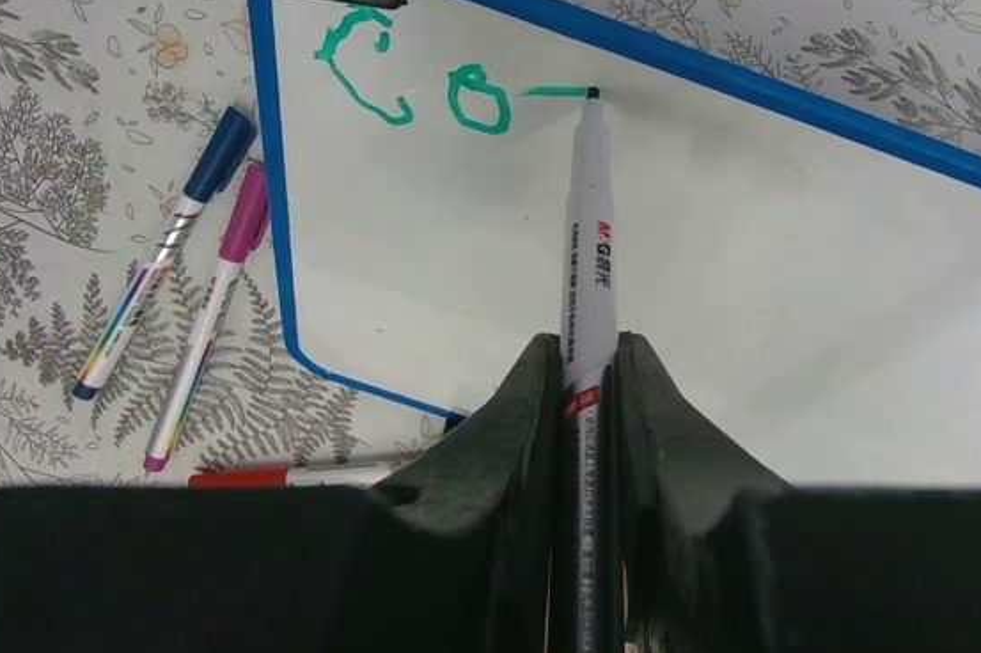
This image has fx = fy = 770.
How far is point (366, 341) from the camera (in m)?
0.288
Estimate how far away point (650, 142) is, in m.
0.187
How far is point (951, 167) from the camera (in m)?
0.172
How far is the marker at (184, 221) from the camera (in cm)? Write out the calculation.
Actual size: about 14.1 cm
Edge pixels: (86, 400), (244, 115)
Size in pixels = sqrt((244 - 86)^2 + (400 - 115)^2) = 326 px
Distance = focal length * actual size / size in pixels = 770 * 14.1 / 326 = 33.3 cm
